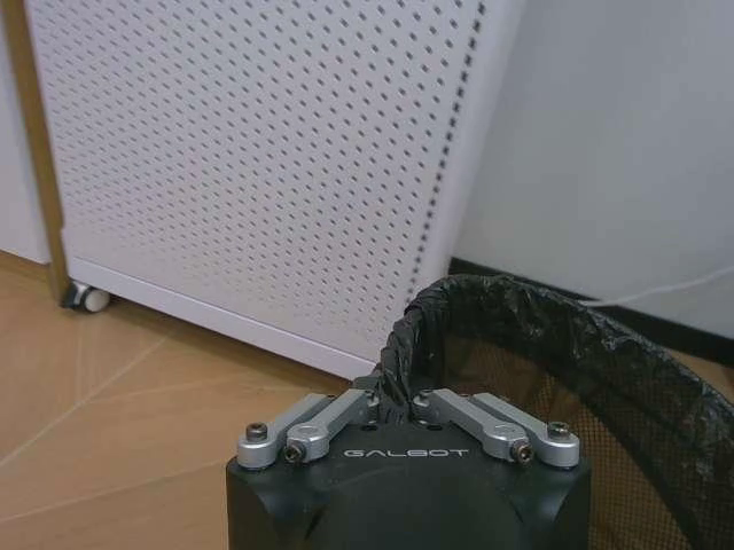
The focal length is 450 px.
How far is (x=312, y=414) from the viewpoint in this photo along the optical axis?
0.167 m

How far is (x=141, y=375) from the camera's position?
0.632 m

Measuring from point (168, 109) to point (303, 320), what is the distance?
0.300m

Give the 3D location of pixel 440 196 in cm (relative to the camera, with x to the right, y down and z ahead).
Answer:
(7.7, -8.9, 47.3)

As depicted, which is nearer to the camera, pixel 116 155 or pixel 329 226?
pixel 329 226

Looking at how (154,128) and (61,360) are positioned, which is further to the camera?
(61,360)

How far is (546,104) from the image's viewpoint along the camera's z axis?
2.708 feet

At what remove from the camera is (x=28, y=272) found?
761 mm

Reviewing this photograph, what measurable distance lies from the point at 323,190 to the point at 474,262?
1.900 feet

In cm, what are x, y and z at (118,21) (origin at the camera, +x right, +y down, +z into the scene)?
(-27.5, -28.9, 49.6)

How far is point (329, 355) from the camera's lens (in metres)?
0.601

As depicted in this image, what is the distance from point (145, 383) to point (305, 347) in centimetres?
23.0

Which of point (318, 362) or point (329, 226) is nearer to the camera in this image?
point (329, 226)

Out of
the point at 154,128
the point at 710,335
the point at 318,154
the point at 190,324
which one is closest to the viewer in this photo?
the point at 318,154

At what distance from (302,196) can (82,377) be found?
0.400 meters

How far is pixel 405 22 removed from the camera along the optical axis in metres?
0.407

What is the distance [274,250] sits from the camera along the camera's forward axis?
0.559 m

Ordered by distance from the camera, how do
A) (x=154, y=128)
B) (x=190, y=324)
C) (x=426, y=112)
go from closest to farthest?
1. (x=426, y=112)
2. (x=154, y=128)
3. (x=190, y=324)

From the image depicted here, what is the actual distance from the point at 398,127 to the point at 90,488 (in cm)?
50.1

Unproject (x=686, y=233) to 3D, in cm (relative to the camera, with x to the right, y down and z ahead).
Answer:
(60.1, -9.1, 84.1)

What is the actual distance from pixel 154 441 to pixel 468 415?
0.511 meters

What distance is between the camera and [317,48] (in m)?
0.442

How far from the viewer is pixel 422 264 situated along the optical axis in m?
0.513
